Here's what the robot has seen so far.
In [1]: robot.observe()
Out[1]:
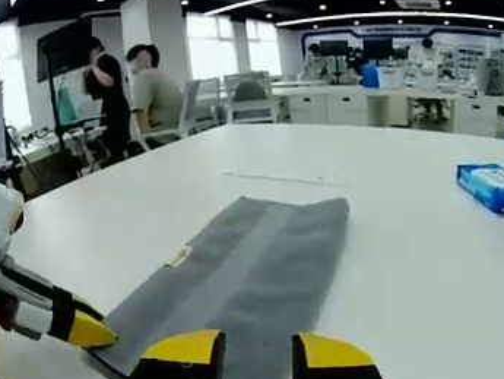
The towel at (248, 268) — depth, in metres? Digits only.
0.34
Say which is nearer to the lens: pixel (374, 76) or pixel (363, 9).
pixel (374, 76)
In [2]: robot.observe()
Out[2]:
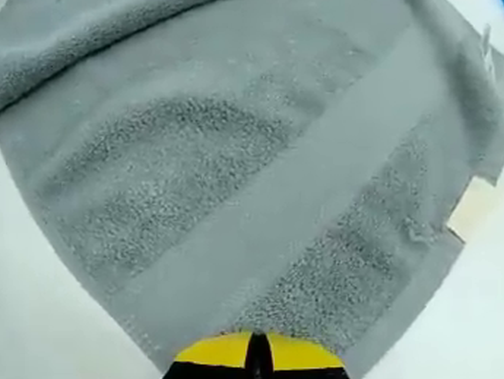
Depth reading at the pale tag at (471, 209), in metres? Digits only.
0.14
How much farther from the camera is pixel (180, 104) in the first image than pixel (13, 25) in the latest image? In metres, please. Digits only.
1.92
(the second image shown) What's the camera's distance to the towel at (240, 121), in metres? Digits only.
0.15
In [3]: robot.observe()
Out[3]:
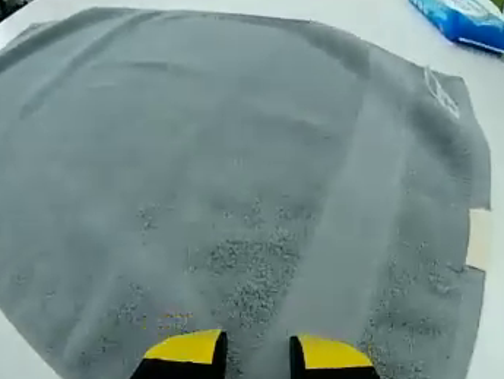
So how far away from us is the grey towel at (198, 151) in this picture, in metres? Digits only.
0.19
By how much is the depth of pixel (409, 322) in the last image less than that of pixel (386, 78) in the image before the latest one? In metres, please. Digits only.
0.04
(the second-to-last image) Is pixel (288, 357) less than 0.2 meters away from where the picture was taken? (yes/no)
yes
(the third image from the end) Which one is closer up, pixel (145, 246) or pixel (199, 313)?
pixel (199, 313)
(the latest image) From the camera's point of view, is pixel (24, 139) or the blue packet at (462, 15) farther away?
blue packet at (462, 15)
